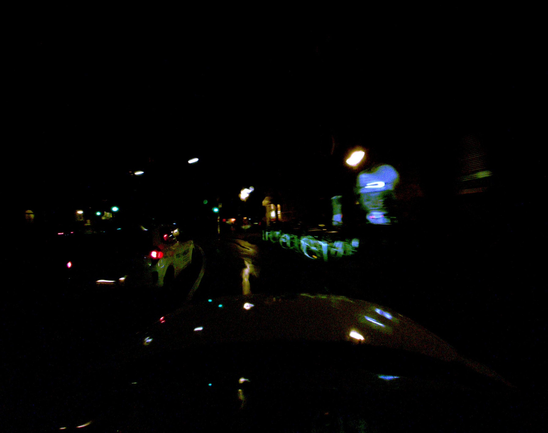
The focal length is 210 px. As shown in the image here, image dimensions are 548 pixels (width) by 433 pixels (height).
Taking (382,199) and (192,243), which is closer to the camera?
(192,243)

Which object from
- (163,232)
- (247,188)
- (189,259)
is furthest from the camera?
(247,188)

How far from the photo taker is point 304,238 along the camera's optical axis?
746cm

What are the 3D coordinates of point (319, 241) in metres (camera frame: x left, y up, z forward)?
(-1.31, -0.82, 6.41)

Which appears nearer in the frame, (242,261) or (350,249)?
(350,249)

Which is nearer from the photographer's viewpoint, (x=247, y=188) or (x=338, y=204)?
(x=338, y=204)

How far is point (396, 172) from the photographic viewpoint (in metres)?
9.44

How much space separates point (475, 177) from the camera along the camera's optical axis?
6673 mm

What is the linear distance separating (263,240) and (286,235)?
344 cm

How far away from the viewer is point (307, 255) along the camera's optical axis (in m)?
6.64

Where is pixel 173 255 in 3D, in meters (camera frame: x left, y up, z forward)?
(2.31, -0.88, 4.53)

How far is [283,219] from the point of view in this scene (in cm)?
1926

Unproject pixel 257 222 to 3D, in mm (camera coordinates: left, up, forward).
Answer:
(3052, -1039, 30661)

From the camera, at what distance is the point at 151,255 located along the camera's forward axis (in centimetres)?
370

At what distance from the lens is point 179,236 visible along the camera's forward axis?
5649 mm

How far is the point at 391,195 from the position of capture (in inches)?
383

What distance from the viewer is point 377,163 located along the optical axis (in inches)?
418

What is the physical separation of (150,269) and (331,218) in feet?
39.9

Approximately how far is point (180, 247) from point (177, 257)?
43 centimetres

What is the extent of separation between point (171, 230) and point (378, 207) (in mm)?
9447

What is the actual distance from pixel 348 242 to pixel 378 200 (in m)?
5.35

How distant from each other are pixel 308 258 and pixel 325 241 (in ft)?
2.53

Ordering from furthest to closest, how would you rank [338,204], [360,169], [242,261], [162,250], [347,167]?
1. [338,204]
2. [347,167]
3. [360,169]
4. [242,261]
5. [162,250]
